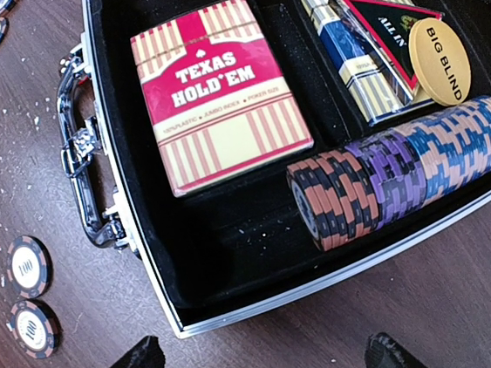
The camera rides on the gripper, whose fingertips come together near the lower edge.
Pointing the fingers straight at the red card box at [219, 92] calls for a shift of 2 cm to the left and 8 cm up.
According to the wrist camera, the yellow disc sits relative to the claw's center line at 10 cm up.
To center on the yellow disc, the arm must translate right.
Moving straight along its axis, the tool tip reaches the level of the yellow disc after 7 cm.
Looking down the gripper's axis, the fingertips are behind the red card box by 7 cm.
